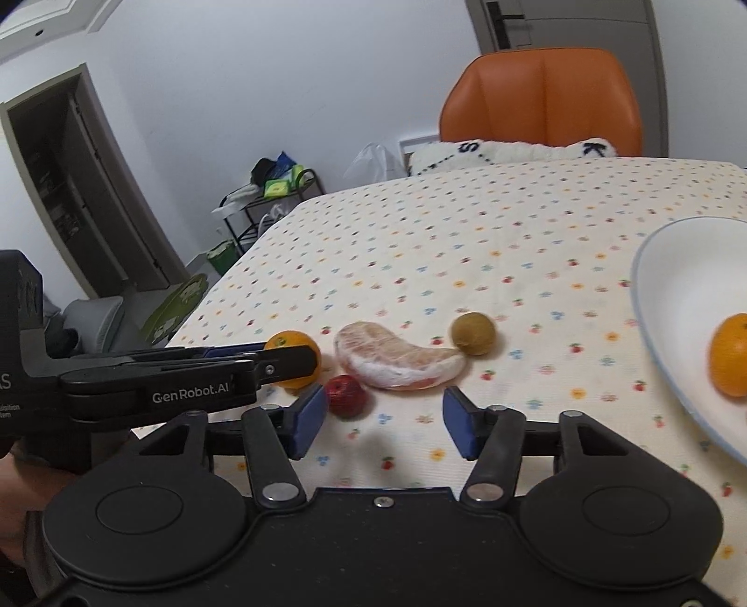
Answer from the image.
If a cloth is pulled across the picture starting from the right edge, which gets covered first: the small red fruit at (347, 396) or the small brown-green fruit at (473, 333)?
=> the small brown-green fruit
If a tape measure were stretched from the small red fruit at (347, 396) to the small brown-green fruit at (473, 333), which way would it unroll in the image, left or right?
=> right
